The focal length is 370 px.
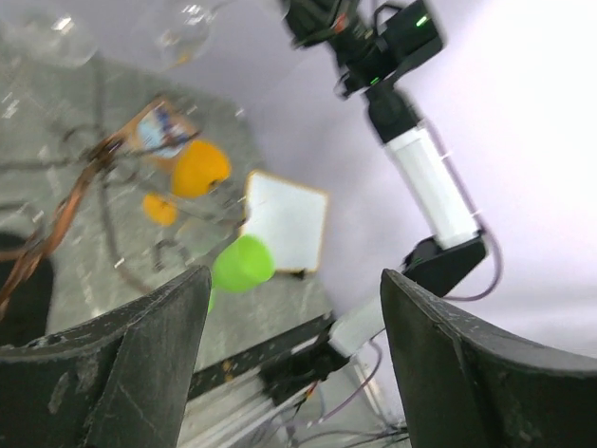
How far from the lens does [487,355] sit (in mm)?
72

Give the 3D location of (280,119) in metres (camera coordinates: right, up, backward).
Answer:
(-0.055, 0.319, -1.132)

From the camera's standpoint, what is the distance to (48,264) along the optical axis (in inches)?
19.90

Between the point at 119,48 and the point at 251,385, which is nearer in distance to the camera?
the point at 251,385

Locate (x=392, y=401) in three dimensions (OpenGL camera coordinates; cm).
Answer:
(24.7, -46.5, -96.6)

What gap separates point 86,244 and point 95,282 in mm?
65

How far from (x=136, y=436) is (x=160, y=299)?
0.036 m

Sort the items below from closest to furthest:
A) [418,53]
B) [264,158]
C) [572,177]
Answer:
1. [418,53]
2. [572,177]
3. [264,158]

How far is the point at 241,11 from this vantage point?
2.841 ft

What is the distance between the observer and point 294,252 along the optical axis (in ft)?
2.982

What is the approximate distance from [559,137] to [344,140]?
490mm

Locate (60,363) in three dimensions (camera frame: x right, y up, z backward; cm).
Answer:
(-4.0, -2.3, -6.1)

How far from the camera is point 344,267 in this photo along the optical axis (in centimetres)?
102.5

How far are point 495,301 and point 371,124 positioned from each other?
58.1 cm

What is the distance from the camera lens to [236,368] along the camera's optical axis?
2.259 feet

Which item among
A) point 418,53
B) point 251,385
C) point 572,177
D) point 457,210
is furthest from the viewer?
point 572,177

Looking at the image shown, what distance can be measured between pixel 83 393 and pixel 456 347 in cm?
7.9

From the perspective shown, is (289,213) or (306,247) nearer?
(289,213)

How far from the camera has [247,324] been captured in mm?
744

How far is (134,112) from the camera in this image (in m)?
0.811

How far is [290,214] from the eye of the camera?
0.887 metres

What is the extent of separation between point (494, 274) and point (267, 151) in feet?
2.359

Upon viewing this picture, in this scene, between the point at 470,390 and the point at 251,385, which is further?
the point at 251,385
